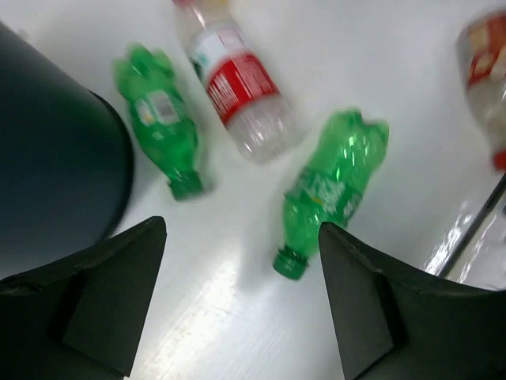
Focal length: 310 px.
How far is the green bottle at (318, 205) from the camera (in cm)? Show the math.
Actual size: about 15.1 cm
Opposite edges: (280, 273), (366, 122)
Size in pixels = sqrt((366 - 280)^2 + (273 - 122)^2) = 174 px
Depth = focal length * actual size / size in pixels = 310 * 15.1 / 174 = 26.9 cm
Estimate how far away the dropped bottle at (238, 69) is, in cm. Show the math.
Actual size: about 5.8 cm
Opposite edges: (205, 89), (258, 58)
Size in pixels = sqrt((258 - 205)^2 + (89 - 58)^2) = 61 px
Depth = focal length * actual size / size in pixels = 310 * 5.8 / 61 = 29.5 cm
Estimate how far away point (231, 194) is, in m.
0.32
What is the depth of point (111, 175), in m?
0.30
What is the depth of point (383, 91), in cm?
32.7
